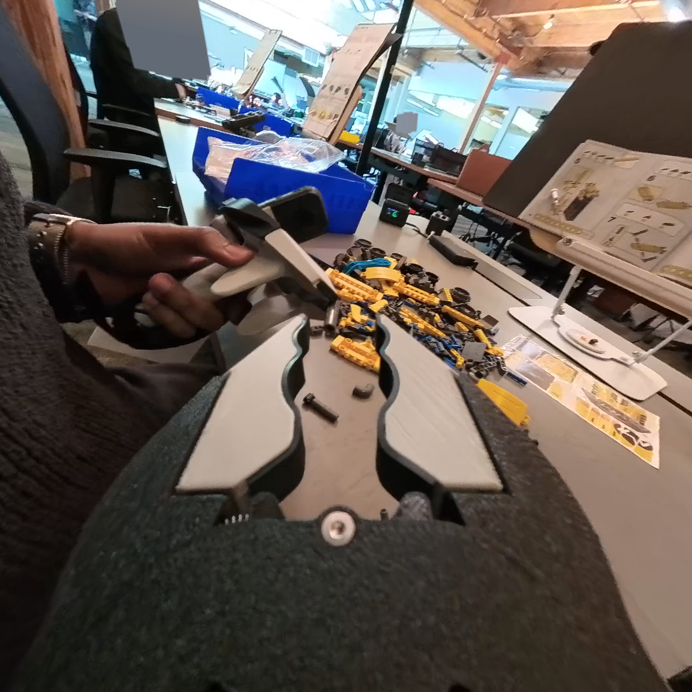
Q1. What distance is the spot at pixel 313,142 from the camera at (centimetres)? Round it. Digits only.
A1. 49

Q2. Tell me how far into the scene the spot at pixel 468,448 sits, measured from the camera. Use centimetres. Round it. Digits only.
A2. 7

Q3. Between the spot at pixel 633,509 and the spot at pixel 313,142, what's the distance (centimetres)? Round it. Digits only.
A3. 62

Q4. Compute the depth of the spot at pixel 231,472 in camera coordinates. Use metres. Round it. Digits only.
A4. 0.07

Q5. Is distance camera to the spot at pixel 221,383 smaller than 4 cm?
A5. no

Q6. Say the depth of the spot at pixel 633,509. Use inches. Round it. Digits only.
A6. 10

